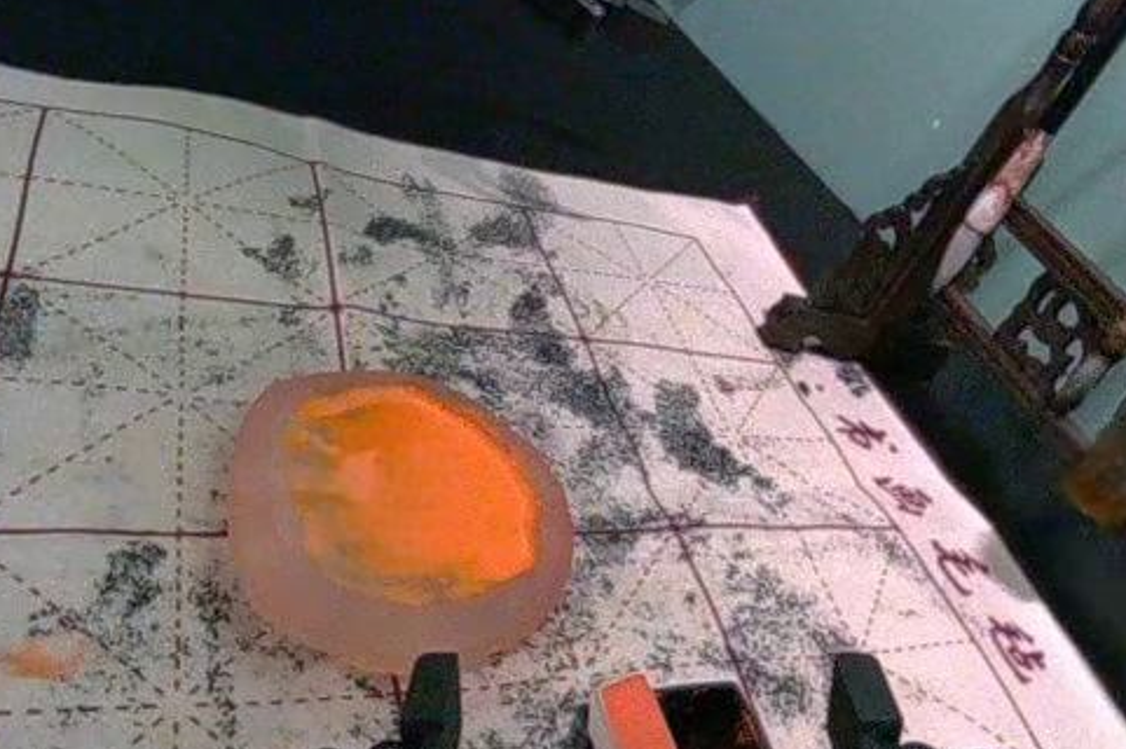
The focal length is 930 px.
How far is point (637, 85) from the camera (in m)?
0.636
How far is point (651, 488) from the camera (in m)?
0.317
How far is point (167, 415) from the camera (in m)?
0.260
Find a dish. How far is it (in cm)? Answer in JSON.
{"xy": [293, 588], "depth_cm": 21.9}
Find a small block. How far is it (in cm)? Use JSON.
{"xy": [633, 745], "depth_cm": 15.2}
